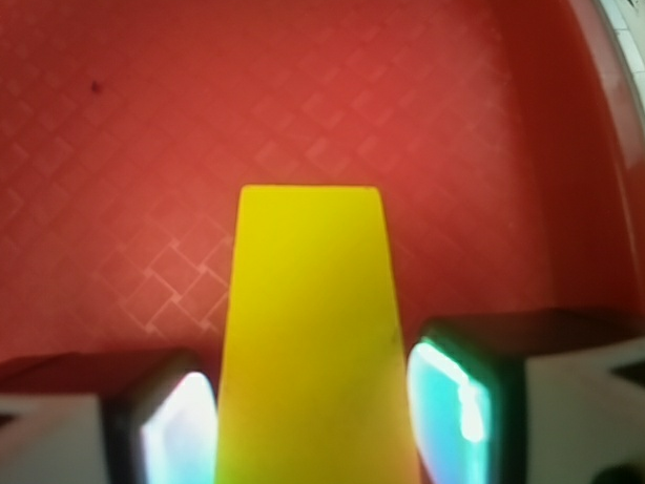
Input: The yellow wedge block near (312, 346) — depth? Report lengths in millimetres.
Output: 62 mm.
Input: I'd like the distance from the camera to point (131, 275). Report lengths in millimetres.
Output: Point (131, 275) sits about 75 mm away.
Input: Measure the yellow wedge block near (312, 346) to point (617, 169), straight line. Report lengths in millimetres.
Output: Looks like 71 mm.
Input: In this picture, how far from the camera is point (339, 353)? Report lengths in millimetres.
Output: Roughly 62 mm.
